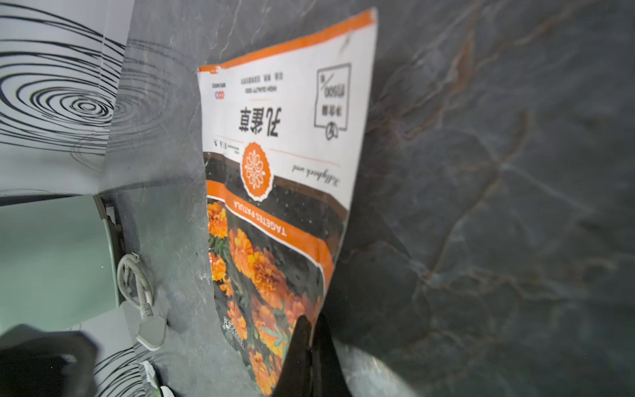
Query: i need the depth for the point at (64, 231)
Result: It's roughly 0.349 metres from the lens.
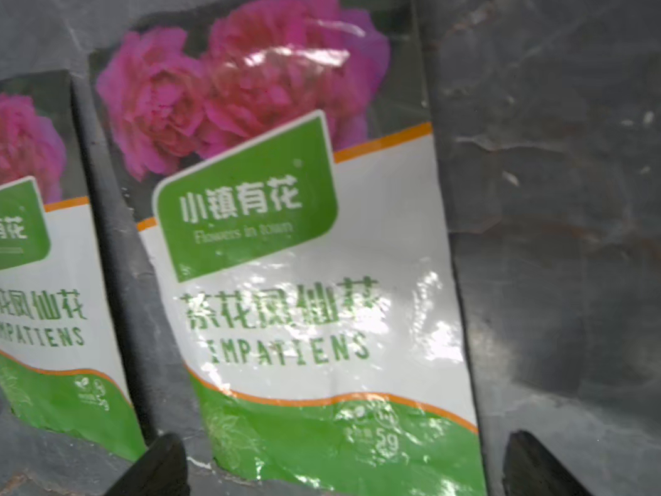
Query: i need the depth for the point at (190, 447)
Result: It's roughly 0.180 metres from the lens.
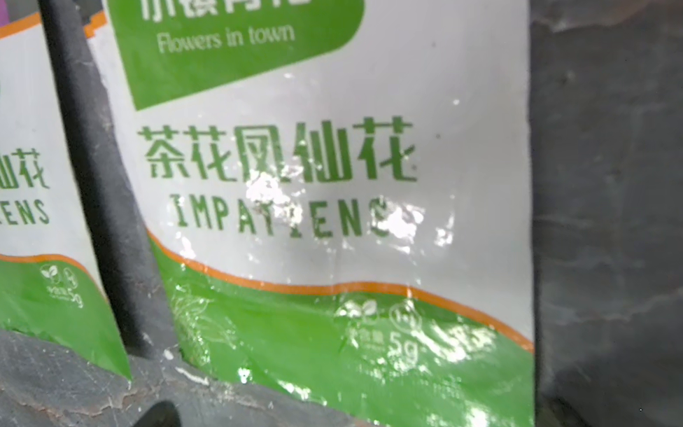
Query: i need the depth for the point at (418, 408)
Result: It's roughly 0.116 metres from the lens.
